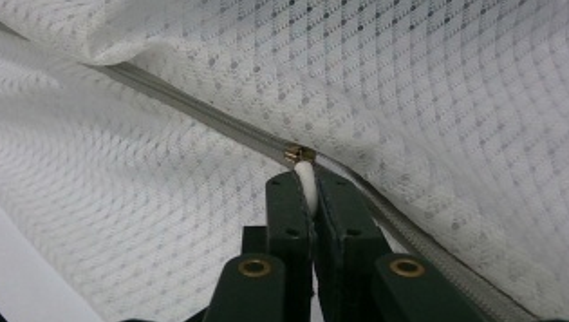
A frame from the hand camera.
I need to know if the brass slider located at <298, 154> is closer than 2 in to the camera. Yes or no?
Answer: No
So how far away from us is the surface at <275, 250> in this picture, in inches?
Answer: 3.0 in
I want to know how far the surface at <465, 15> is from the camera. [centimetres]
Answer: 15.2 cm
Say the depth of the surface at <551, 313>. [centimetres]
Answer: 10.4 cm
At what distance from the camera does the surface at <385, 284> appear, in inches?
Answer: 2.5 in
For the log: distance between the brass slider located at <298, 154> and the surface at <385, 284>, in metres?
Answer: 0.067 m
